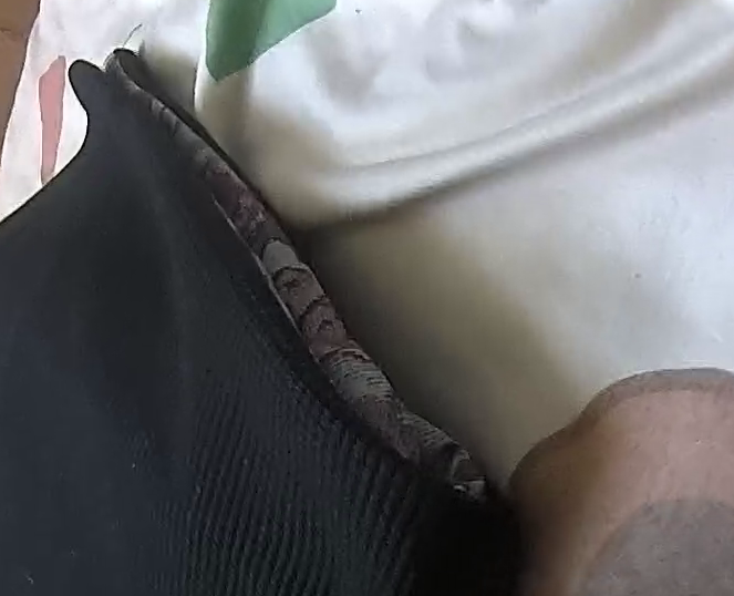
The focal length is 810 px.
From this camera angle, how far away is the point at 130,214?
211 mm

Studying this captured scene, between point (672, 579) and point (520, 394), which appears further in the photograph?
point (520, 394)

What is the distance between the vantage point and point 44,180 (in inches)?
15.31

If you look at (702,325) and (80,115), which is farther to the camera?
(80,115)

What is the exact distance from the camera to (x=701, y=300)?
0.375ft

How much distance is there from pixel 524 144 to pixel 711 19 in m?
0.04

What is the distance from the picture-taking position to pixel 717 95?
117 mm

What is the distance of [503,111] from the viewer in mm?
150

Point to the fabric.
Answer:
(172,480)

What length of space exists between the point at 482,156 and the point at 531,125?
12 mm

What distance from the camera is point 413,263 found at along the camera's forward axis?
6.44 inches

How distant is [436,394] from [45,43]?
36.5 cm

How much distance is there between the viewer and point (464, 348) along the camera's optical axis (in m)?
0.15

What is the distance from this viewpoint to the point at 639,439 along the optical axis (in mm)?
118

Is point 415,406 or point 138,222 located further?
point 138,222

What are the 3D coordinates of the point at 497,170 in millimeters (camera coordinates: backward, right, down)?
(-151, 24, -24)

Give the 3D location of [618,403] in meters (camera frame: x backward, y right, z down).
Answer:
(-0.123, 0.039, 0.016)

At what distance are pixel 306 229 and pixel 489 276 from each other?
53 millimetres
